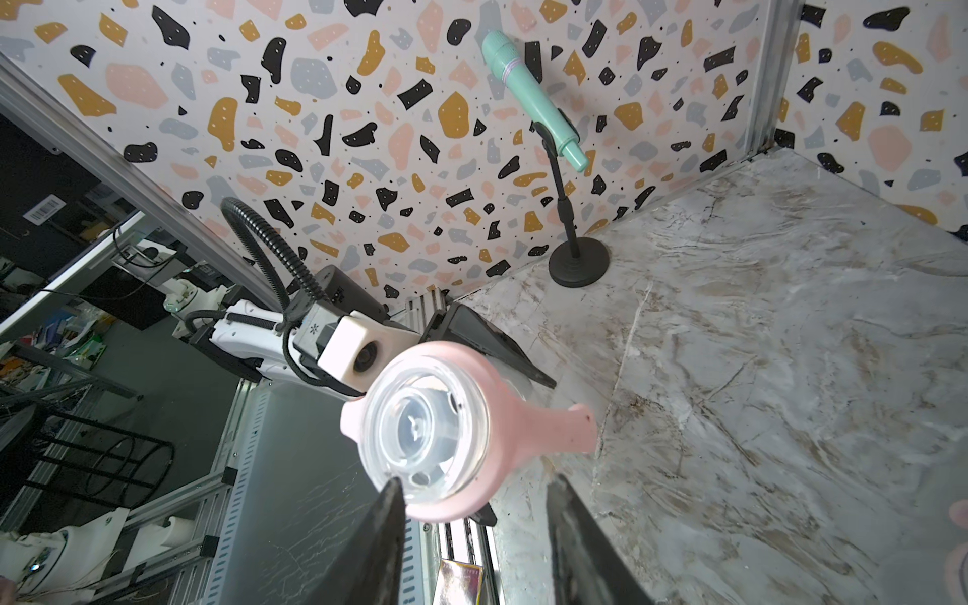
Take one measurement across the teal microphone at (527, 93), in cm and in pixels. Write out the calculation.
True size ≈ 23.5 cm
Edges: (486, 35), (582, 171)
Size in the image = sqrt((582 - 486)^2 + (171 - 35)^2) = 166 px
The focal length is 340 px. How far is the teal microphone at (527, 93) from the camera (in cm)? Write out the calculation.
Distance from the camera = focal length * true size / size in the image = 340 * 23.5 / 166 = 48.1 cm
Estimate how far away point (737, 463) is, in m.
0.400
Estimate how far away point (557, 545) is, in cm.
8.2
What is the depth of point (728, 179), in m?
0.646
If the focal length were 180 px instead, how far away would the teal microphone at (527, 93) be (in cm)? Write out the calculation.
Distance from the camera = focal length * true size / size in the image = 180 * 23.5 / 166 = 25.5 cm
